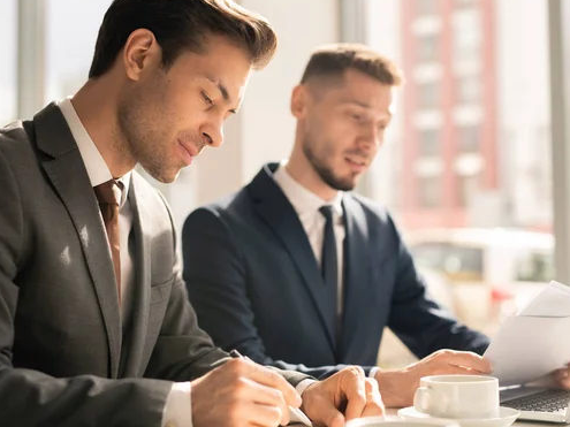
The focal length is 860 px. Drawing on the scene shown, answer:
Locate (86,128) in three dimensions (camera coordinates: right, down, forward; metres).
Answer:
(-0.39, -0.17, 1.70)

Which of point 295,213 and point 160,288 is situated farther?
point 295,213

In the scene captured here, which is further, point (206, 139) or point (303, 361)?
point (303, 361)

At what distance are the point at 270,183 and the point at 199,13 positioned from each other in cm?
96

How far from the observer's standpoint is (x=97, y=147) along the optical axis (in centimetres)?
168

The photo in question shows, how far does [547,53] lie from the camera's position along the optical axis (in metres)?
3.05

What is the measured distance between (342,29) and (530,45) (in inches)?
37.5

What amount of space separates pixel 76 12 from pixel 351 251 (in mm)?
2306

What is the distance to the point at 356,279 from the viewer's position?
2.55 meters

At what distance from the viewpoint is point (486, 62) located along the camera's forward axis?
328 centimetres

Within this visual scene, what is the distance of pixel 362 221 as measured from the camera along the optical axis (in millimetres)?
2687

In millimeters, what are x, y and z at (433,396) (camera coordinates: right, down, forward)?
(221, 272, 1279)

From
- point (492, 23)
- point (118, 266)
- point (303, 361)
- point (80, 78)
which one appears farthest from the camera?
point (80, 78)

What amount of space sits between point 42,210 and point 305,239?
3.66ft

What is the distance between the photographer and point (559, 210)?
9.78 ft

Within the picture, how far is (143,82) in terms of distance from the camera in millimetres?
1712

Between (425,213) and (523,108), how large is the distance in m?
0.60

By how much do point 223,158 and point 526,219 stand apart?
125 cm

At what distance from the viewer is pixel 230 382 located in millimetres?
1293

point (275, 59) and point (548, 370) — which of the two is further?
point (275, 59)

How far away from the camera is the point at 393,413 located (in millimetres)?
1560

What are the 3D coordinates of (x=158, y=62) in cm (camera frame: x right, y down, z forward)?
(-25, -30, 171)

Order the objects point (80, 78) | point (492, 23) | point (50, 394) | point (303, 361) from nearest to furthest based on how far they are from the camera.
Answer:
point (50, 394) → point (303, 361) → point (492, 23) → point (80, 78)
